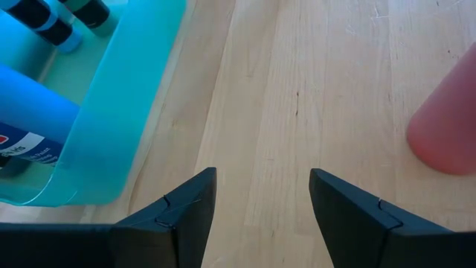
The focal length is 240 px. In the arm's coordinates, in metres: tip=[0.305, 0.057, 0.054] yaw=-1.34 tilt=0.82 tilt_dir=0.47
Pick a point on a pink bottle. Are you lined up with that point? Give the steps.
Pink bottle: pixel (442, 126)
Spot straight below the gripper: (278, 202)
Offset right in the picture ≈ 0.091 m
Offset up in the picture ≈ 0.028 m
Picture right, in the arm's axes = (cos(yaw), sin(yaw)) = (cos(-1.34), sin(-1.34)) = (0.229, -0.973)
Picture up, in the arm's axes = (-sin(yaw), cos(yaw)) = (0.973, 0.229)
Move = offset right · picture right + offset up · picture up = 0.091 · (0.229, -0.973) + 0.028 · (0.973, 0.229) = (0.048, -0.082) m
New position = tip + move = (0.305, 0.057) + (0.048, -0.082) = (0.353, -0.025) m
Length of the move = √(0.048² + (-0.082)²) = 0.095 m
Lined up (within 0.02 m)? 0.095 ≥ 0.02, so no
